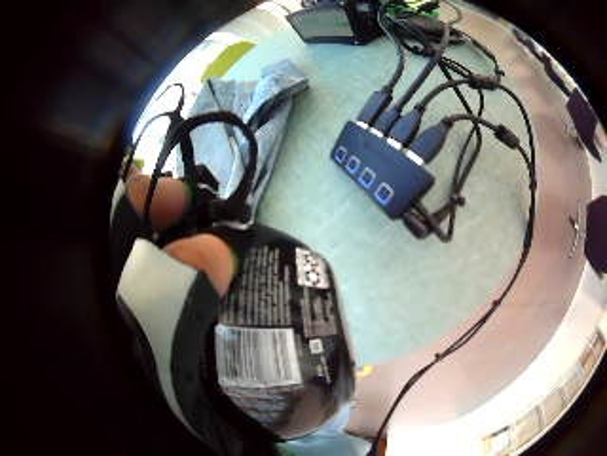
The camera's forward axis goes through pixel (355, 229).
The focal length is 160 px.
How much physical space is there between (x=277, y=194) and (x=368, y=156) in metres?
0.119

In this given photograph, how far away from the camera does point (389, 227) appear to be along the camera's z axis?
142 mm

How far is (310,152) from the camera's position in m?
0.146

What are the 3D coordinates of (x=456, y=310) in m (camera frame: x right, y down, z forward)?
(0.118, 0.095, 0.142)

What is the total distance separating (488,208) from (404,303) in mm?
134

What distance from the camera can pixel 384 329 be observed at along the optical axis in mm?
165

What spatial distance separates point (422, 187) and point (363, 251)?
89mm

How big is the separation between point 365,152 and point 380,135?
0.054 feet

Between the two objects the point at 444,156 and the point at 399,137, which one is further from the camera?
the point at 444,156

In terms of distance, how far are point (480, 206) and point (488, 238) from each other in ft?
0.116

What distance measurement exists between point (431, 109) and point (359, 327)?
0.259m

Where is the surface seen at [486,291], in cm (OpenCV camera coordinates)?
(15.3, 7.2, 12.9)

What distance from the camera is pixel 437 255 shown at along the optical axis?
0.137 meters

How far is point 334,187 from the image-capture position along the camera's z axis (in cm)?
14.7

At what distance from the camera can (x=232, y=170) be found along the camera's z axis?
0.144m

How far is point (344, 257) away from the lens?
0.517 feet

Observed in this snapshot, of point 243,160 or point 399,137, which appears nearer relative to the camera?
point 399,137

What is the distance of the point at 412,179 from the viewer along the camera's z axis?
0.279 feet

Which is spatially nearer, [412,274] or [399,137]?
[399,137]

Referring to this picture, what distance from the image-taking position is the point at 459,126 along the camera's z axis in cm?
10.7

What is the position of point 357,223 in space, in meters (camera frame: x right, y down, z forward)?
(0.002, -0.006, 0.148)
